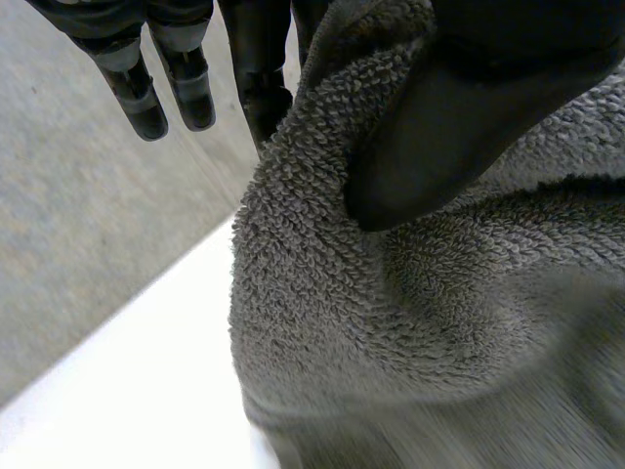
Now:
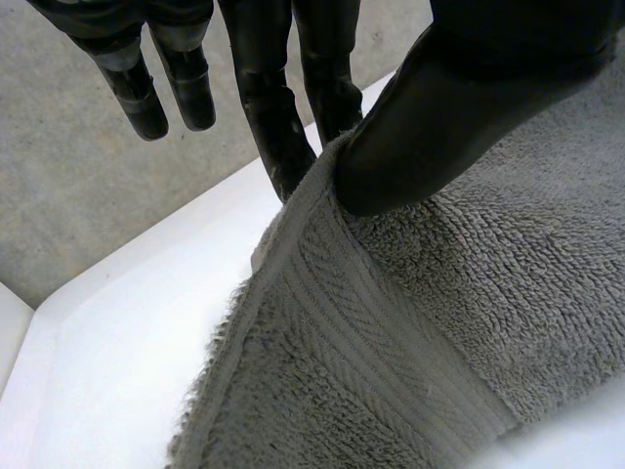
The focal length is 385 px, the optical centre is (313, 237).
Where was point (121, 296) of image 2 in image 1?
[34, 453]
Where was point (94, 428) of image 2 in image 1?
out of view
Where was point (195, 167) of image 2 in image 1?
[122, 272]
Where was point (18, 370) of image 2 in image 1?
out of view
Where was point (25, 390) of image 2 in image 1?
out of view
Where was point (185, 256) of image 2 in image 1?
[111, 388]
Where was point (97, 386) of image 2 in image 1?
out of view
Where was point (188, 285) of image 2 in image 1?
[113, 431]
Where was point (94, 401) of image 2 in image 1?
out of view
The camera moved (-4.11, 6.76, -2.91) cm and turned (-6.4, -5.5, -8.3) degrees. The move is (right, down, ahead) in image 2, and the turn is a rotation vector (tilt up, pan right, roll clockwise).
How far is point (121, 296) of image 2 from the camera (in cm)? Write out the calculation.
Match in image 1: (34, 453)
Lens distortion: small
Corrected for the turn = (34, 453) rotated by (6.4, 5.5, 8.3) degrees = (76, 354)
Shift in y = 354 - 296 = 58 px
Pixels from centre = 354 - 237 = 117 px
Depth = (focal length * move down - pixels from centre * move ahead) / shift = (385 * 6.76 - 117 * (-2.91)) / 58 = (2602.6 - (-340.47)) / 58 = 2943.07 / 58 = 50.7 cm
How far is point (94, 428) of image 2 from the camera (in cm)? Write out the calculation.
Match in image 1: out of view, so can't triangulate
Depth by eye: about 33.2 cm
